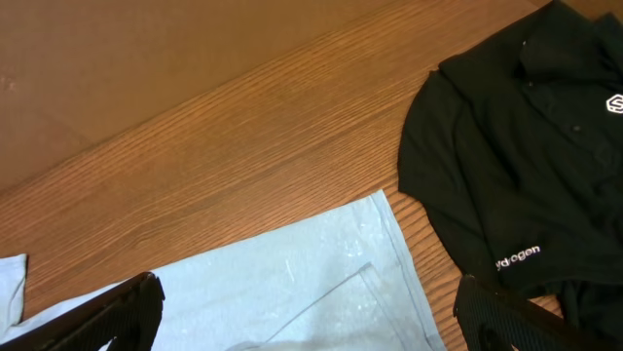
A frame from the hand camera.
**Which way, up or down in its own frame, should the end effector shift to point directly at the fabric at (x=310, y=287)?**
down

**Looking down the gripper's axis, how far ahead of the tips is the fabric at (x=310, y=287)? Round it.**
18 centimeters

